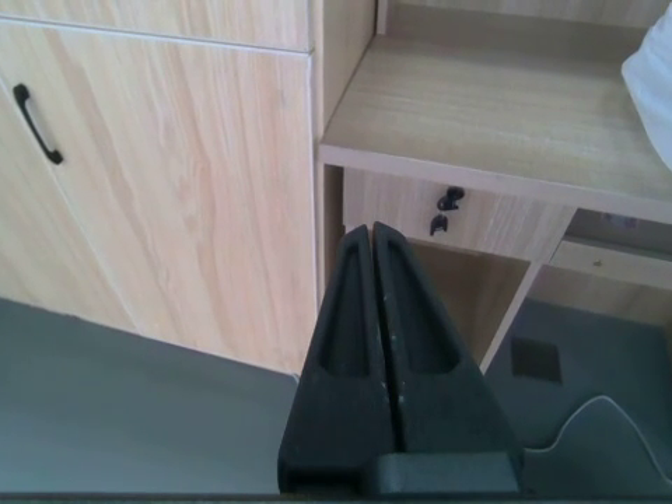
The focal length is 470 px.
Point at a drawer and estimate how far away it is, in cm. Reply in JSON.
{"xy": [510, 226], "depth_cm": 56.9}
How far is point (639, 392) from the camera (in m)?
1.032
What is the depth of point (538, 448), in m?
0.961
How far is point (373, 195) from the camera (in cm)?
58.5
